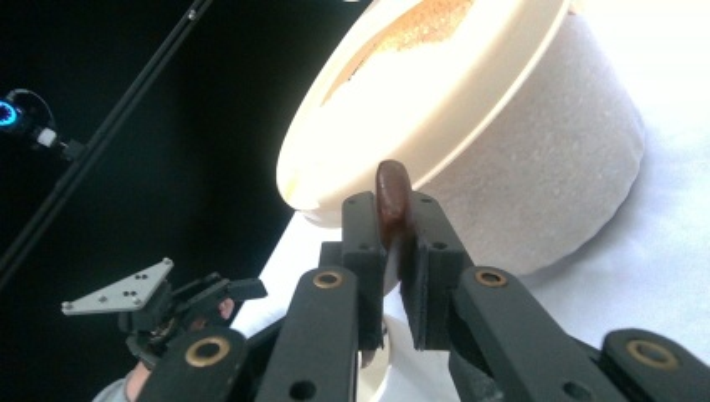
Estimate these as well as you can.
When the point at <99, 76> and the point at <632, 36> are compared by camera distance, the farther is the point at <99, 76>.
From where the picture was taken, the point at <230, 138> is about one hundred seventeen centimetres away.
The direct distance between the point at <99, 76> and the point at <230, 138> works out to thirty-eight centimetres.
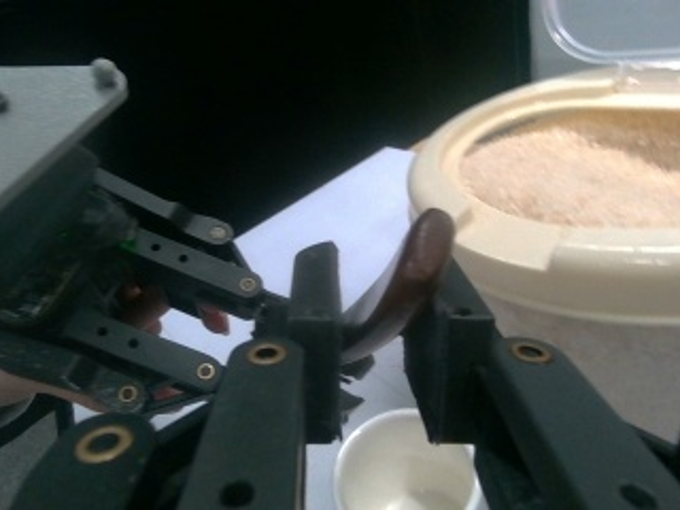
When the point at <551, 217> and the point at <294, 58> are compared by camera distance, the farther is the point at <294, 58>.
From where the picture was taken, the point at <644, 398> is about eighteen centimetres away.
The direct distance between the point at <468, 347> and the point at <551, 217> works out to twelve centimetres.
